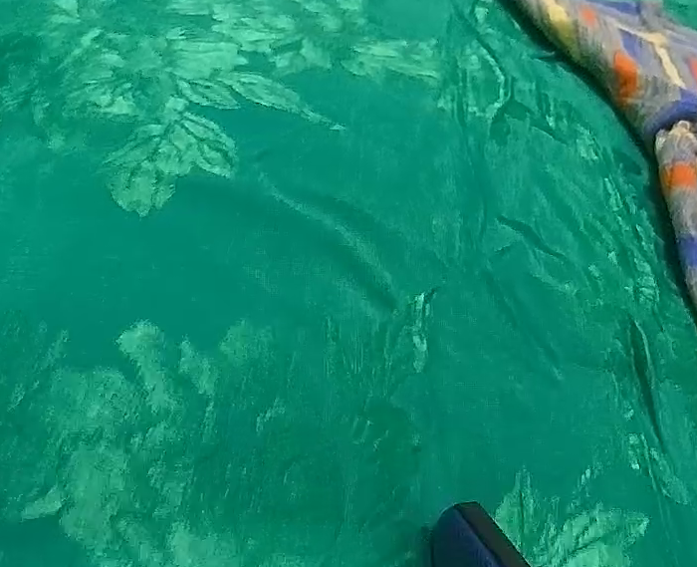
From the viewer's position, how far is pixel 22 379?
0.323ft

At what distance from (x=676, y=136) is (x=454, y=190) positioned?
0.106 metres

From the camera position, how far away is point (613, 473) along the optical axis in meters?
0.115

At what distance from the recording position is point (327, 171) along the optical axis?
0.157 m

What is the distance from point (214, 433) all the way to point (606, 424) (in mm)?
84

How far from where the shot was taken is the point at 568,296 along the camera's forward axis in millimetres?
147

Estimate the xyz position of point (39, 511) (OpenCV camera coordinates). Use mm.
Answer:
(-48, 37, 84)

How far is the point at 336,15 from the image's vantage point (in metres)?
0.231

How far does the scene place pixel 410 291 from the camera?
13.5 cm

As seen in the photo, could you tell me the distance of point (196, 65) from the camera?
18.4cm

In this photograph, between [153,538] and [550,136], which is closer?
[153,538]

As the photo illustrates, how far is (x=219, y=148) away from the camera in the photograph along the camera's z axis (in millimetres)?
155

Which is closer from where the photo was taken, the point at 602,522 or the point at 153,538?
the point at 153,538

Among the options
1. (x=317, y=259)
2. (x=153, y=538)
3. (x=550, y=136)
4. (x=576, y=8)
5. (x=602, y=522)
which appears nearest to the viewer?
(x=153, y=538)

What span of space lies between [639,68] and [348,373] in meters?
0.206

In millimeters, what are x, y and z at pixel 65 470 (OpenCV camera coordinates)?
(-46, 31, 90)

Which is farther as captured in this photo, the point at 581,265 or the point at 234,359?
the point at 581,265

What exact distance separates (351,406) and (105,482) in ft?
0.153

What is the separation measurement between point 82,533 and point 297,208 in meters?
0.089

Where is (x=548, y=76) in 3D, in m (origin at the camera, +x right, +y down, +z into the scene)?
(0.088, -0.086, 0.238)

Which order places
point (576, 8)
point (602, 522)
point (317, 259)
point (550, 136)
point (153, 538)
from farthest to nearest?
point (576, 8), point (550, 136), point (317, 259), point (602, 522), point (153, 538)

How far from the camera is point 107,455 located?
0.093 metres
